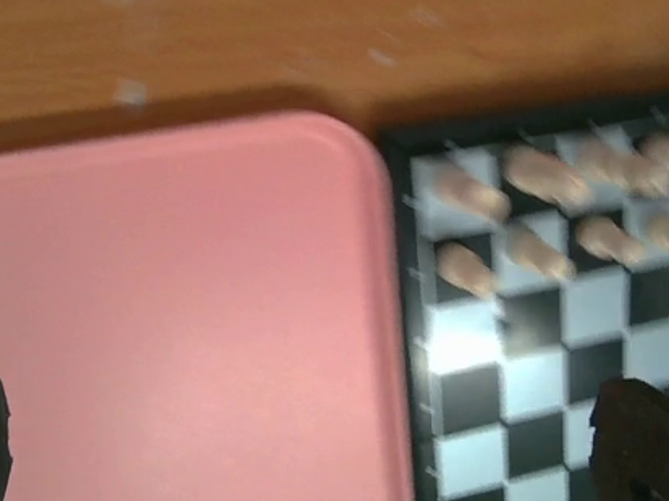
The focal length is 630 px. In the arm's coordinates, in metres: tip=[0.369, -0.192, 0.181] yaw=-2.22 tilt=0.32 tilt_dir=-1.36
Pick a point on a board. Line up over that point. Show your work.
Board: at (508, 366)
Spot straight below the gripper: (212, 199)
Gap right in the picture ≈ 0.129 m
Gap up in the picture ≈ -0.079 m
Picture right, in the arm's axes = (cos(yaw), sin(yaw)) = (cos(-2.22), sin(-2.22)) = (-0.605, -0.797)
Picture up, in the arm's axes = (-sin(yaw), cos(yaw)) = (0.797, -0.605)
Move = gap right · picture right + gap up · picture up = 0.129 · (-0.605, -0.797) + (-0.079) · (0.797, -0.605) = (-0.141, -0.055) m
New position = tip + move = (0.369, -0.192) + (-0.141, -0.055) = (0.228, -0.247) m
Distance to move = √((-0.141)² + (-0.055)²) = 0.151 m
Lined up before the move (within 0.02 m)? 0.151 ≥ 0.02, so no
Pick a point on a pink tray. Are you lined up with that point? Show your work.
Pink tray: at (175, 296)
Spot straight below the gripper: (212, 199)
Gap right in the picture ≈ -0.016 m
Gap up in the picture ≈ -0.040 m
Picture right, in the arm's axes = (cos(yaw), sin(yaw)) = (cos(-2.22), sin(-2.22)) = (-0.605, -0.797)
Picture up, in the arm's axes = (-sin(yaw), cos(yaw)) = (0.797, -0.605)
Move = gap right · picture right + gap up · picture up = -0.016 · (-0.605, -0.797) + (-0.040) · (0.797, -0.605) = (-0.022, 0.037) m
New position = tip + move = (0.369, -0.192) + (-0.022, 0.037) = (0.347, -0.155) m
Distance to move = √((-0.022)² + 0.037²) = 0.043 m
Lined up (within 0.02 m)? 0.043 ≥ 0.02, so no
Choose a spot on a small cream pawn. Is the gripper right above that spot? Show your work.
Small cream pawn: at (458, 188)
Spot straight below the gripper: (212, 199)
Gap right in the picture ≈ 0.099 m
Gap up in the picture ≈ 0.004 m
Picture right, in the arm's axes = (cos(yaw), sin(yaw)) = (cos(-2.22), sin(-2.22)) = (-0.605, -0.797)
Picture up, in the arm's axes = (-sin(yaw), cos(yaw)) = (0.797, -0.605)
Move = gap right · picture right + gap up · picture up = 0.099 · (-0.605, -0.797) + 0.004 · (0.797, -0.605) = (-0.057, -0.081) m
New position = tip + move = (0.369, -0.192) + (-0.057, -0.081) = (0.312, -0.273) m
Distance to move = √((-0.057)² + (-0.081)²) = 0.099 m
Lined up (within 0.02 m)? 0.099 ≥ 0.02, so no
